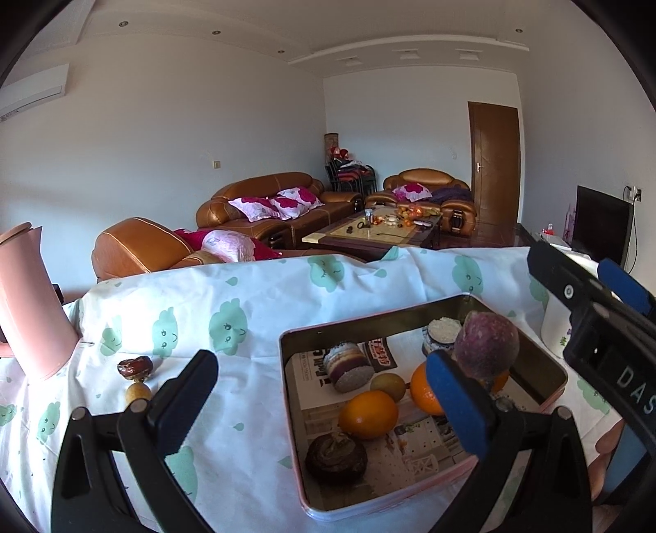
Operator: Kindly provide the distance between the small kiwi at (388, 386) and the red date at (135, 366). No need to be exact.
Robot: approx 238 millimetres
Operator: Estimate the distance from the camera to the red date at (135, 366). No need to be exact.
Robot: The red date at (135, 366) sits about 193 millimetres away.
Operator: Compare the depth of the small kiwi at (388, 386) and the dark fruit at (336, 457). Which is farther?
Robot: Probably the small kiwi.
